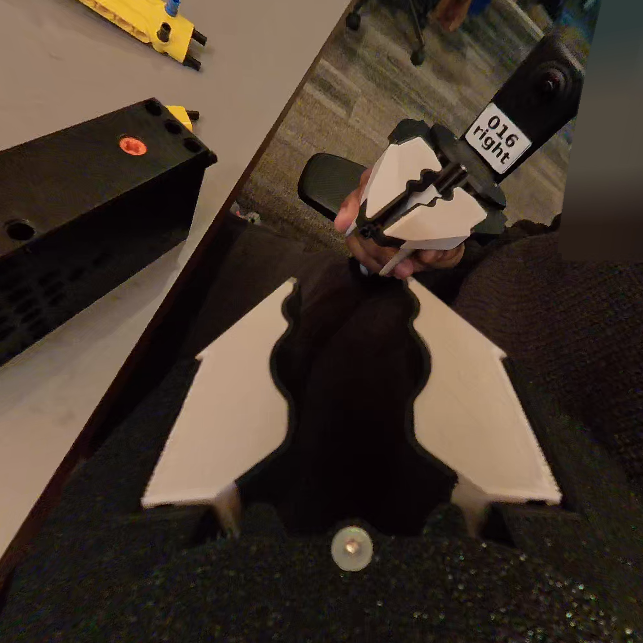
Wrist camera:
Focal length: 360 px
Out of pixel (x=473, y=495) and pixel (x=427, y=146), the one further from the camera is pixel (x=427, y=146).
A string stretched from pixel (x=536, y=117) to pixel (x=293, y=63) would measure 17 cm.
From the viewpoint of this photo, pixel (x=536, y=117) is 21 cm away.
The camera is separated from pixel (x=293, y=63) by 25 cm.
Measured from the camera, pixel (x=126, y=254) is 14 cm away.
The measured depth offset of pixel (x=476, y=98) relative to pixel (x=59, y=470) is 191 cm.
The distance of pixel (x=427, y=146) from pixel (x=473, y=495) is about 21 cm.
